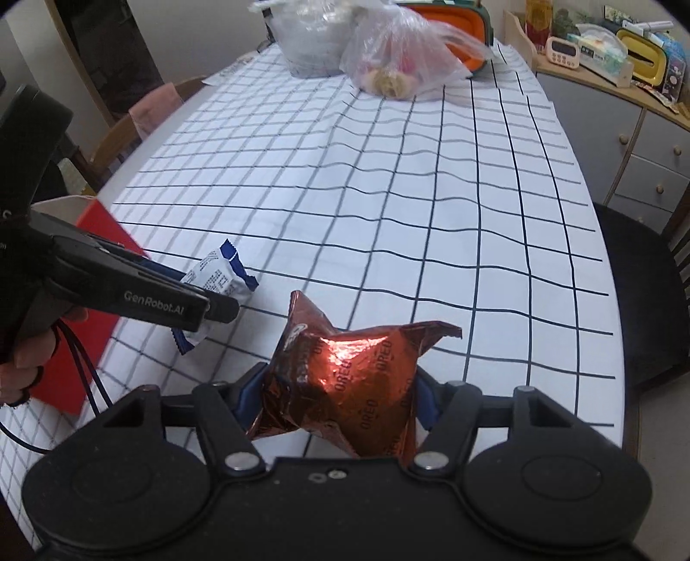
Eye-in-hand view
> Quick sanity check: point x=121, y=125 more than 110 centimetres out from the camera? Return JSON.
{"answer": false}
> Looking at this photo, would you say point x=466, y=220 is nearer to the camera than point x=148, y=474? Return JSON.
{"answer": false}
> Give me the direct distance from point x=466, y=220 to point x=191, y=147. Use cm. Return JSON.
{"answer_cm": 44.7}
